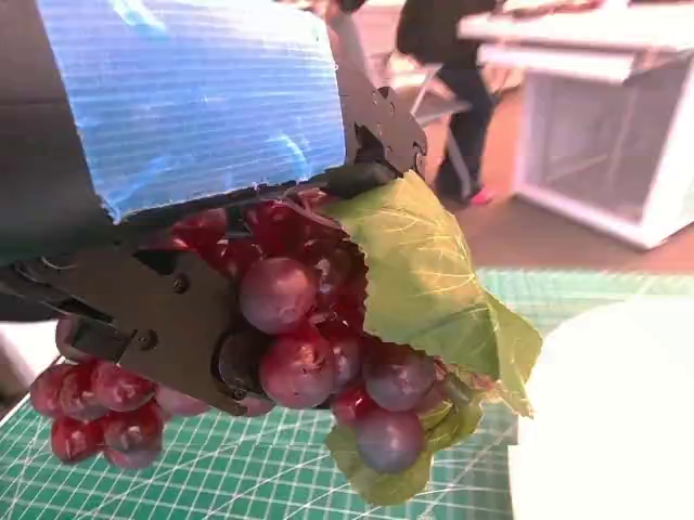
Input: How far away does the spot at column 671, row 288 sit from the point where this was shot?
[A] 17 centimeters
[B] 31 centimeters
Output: [B]
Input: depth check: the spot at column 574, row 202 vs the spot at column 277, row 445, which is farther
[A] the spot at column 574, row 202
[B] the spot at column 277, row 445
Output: [A]
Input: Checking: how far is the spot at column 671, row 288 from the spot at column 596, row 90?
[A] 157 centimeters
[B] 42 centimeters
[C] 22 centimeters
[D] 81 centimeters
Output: [A]
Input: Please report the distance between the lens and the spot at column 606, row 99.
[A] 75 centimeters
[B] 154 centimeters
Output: [B]
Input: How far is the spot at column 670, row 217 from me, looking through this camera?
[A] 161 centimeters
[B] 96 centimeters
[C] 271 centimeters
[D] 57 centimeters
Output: [A]
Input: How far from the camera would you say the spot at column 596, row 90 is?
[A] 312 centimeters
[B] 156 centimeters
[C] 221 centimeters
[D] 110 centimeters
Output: [B]
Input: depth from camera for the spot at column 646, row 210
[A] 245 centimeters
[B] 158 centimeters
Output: [B]
